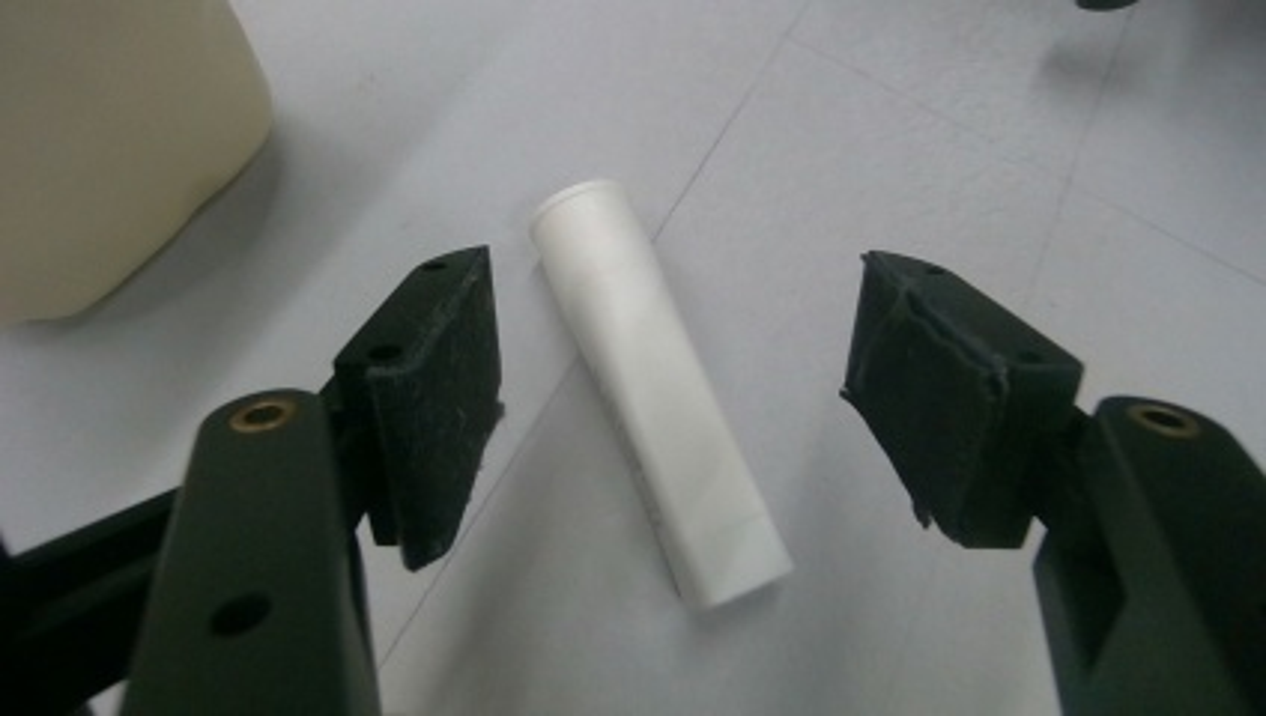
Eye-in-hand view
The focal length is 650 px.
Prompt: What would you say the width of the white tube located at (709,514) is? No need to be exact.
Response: 2 centimetres

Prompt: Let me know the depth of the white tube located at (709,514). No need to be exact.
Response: 12 centimetres

